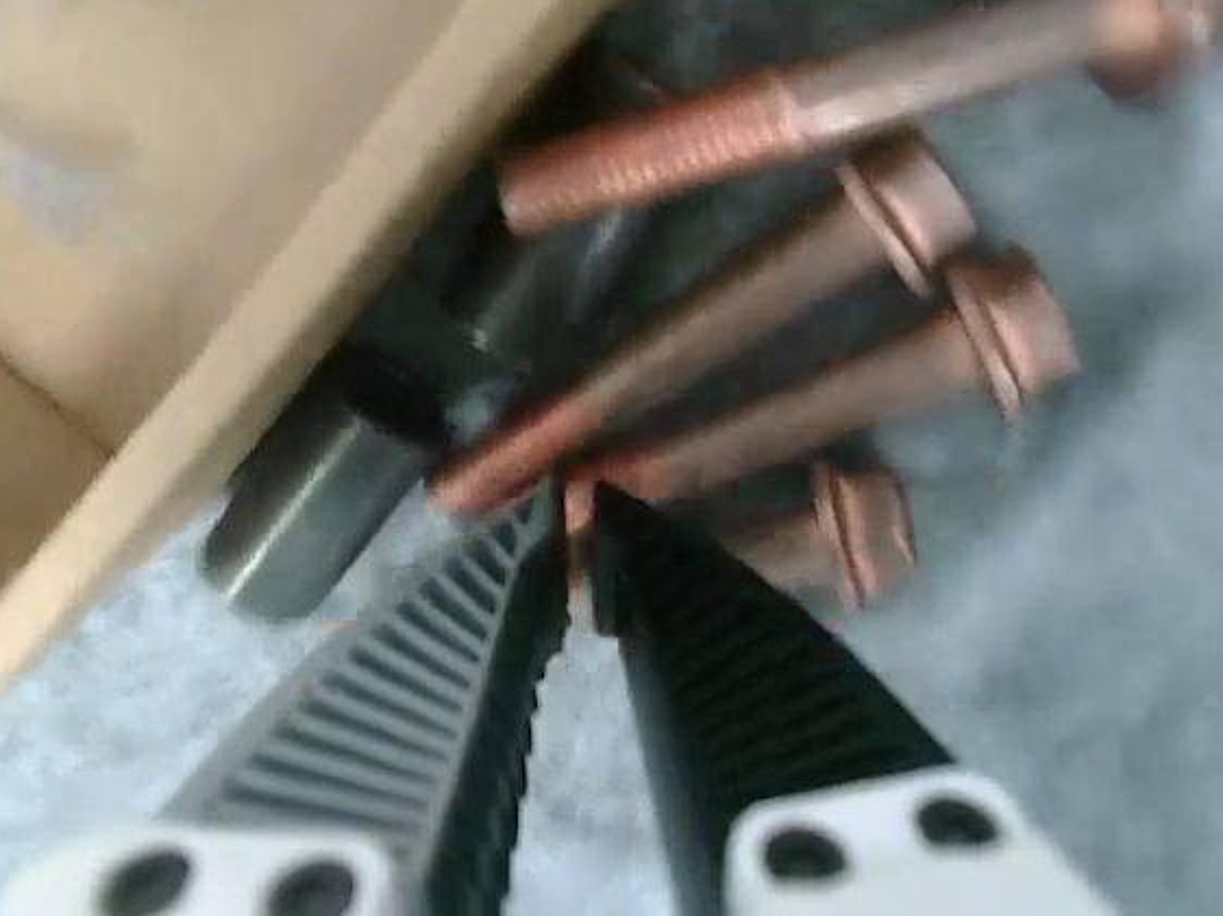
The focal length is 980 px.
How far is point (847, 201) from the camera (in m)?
0.116
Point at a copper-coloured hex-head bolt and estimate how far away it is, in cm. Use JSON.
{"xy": [1137, 7], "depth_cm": 10.3}
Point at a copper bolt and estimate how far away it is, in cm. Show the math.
Location: (1002, 338)
Edges: (694, 495), (1055, 302)
Span in the image = sqrt((1055 - 694)^2 + (495 - 302)^2) = 409 px
Physical span ≈ 5.2 cm
Distance = focal length * physical span / span in the image = 980 * 5.2 / 409 = 12.5 cm
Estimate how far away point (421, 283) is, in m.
0.134
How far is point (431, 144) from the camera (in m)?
0.088
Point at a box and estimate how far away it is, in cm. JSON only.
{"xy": [223, 127], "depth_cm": 13.2}
